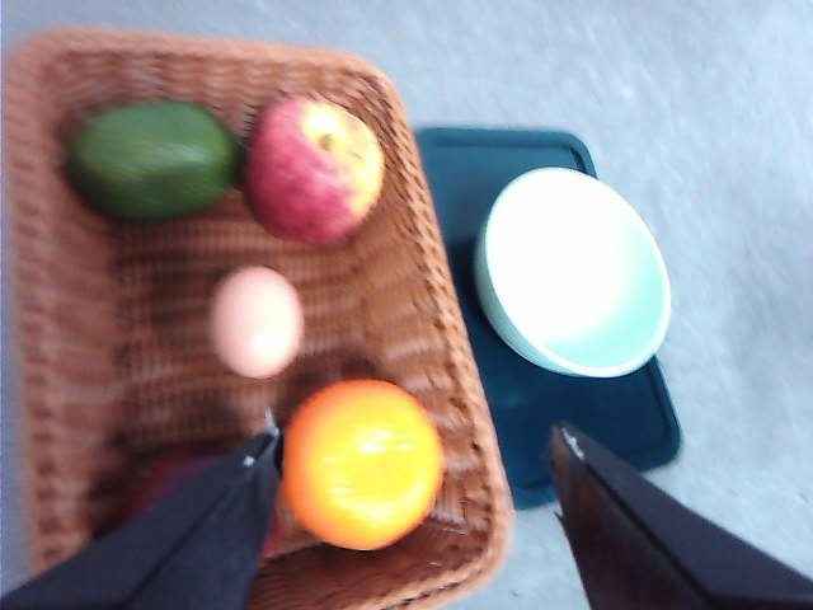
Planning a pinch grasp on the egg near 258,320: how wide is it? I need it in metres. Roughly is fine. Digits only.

0.04

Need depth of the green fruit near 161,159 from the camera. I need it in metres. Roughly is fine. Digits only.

0.27

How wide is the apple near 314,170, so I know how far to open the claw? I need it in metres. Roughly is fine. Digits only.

0.07

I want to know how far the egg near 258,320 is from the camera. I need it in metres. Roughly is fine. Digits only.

0.28

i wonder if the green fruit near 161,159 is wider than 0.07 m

No.

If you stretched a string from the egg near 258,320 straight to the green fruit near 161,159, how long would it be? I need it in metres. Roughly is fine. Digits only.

0.09

